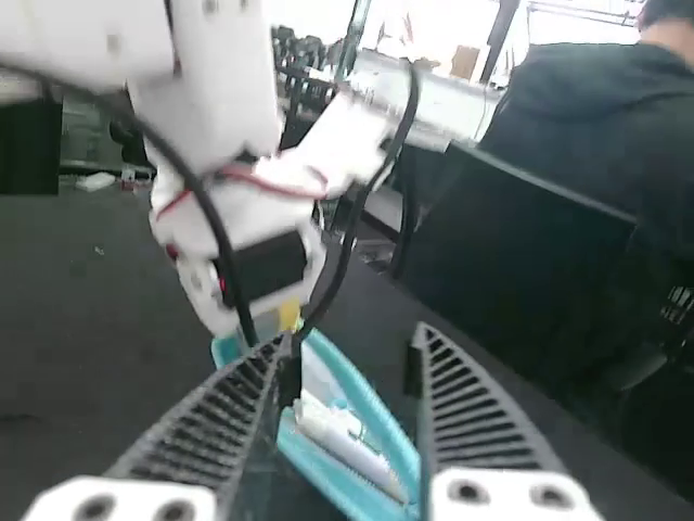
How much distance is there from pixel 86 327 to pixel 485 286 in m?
0.550

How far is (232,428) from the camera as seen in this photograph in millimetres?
93

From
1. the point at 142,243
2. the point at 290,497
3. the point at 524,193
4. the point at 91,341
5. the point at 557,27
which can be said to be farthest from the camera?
the point at 557,27

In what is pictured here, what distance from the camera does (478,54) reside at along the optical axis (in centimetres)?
249.9

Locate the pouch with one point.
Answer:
[359, 455]

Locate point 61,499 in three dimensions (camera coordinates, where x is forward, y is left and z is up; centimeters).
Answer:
(7.1, 4.0, -3.6)

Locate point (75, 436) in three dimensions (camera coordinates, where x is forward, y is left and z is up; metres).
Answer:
(0.306, 0.164, -0.113)

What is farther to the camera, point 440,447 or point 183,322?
point 183,322

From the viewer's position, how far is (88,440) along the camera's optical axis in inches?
12.08

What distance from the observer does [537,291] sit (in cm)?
70.1

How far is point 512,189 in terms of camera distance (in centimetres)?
69.6

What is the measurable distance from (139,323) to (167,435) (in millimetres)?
353

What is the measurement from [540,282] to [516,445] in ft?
2.156

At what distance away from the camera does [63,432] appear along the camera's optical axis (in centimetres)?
30.7

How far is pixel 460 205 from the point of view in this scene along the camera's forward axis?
0.759 metres

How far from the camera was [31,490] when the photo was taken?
270 millimetres

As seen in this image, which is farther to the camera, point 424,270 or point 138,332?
point 424,270

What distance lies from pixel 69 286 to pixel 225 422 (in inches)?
15.70
